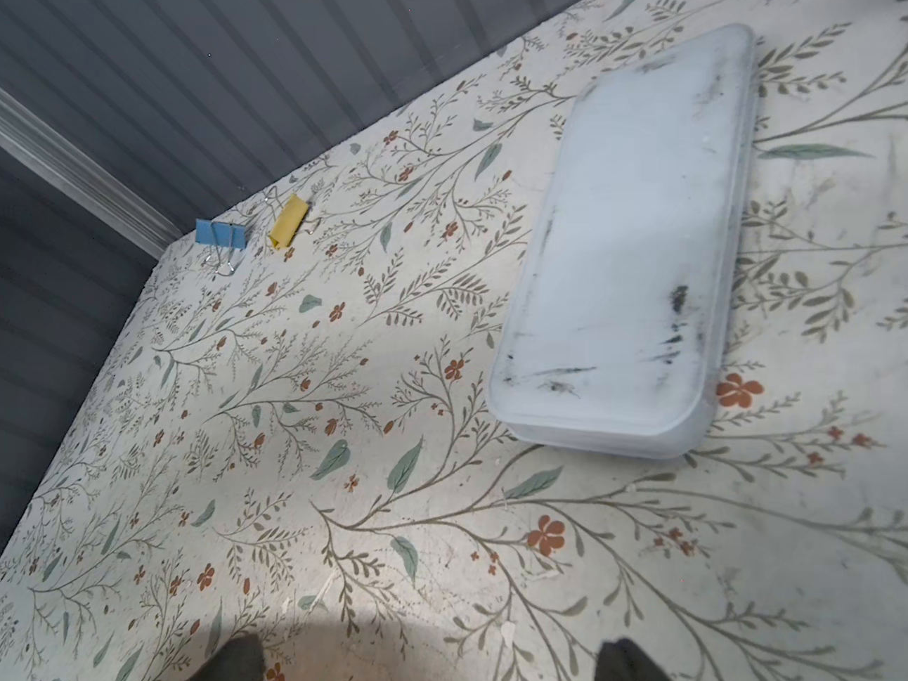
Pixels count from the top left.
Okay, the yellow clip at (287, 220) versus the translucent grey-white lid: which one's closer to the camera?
The translucent grey-white lid
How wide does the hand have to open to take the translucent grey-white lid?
About 3.6 inches
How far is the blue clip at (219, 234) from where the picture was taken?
About 21.1 inches
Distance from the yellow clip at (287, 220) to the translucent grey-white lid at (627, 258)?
About 15.1 inches
